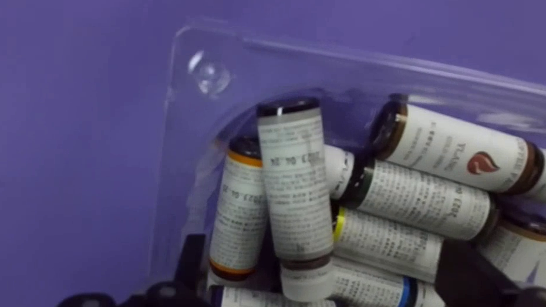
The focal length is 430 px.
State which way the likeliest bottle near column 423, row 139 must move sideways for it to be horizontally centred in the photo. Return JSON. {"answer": "left"}
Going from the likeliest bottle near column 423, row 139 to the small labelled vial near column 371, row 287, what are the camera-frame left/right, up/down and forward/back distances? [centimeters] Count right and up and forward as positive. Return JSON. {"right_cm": -1.2, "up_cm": -6.1, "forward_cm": 2.6}
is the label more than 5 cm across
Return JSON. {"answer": false}
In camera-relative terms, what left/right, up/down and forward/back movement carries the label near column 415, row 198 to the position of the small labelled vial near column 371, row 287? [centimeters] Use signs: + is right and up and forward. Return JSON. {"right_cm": -1.3, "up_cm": -3.9, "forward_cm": 1.6}
